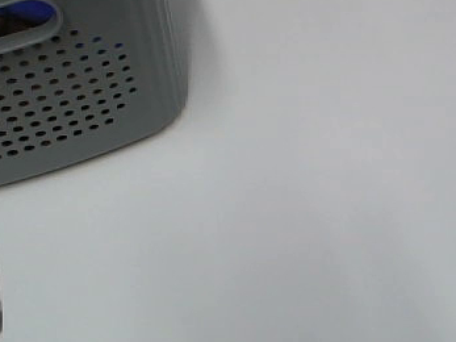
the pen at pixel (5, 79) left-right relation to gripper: not in this picture
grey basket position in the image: (8, 104)
